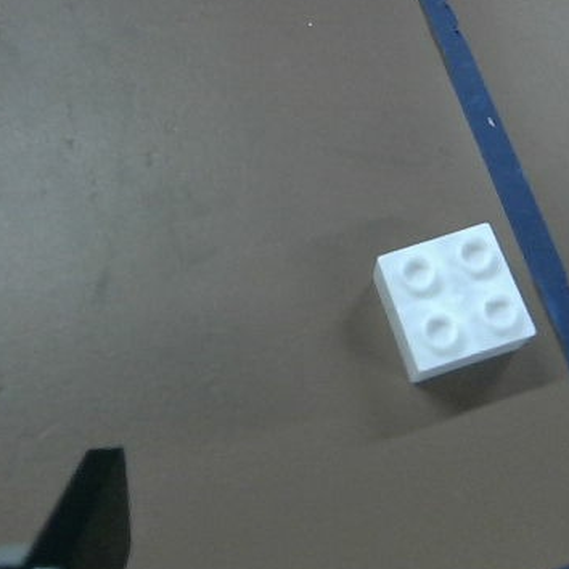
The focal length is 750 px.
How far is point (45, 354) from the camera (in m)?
0.21
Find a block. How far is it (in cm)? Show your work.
Pixel: (449, 294)
Opposite edges: (433, 240), (473, 362)
Size in pixels = √((473 - 433)² + (362 - 240)²) = 128 px
Physical size ≈ 3.3 cm
Depth = focal length × physical size / size in pixels = 750 × 3.3 / 128 = 19.3 cm
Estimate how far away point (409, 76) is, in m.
0.24
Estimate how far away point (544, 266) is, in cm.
21.6
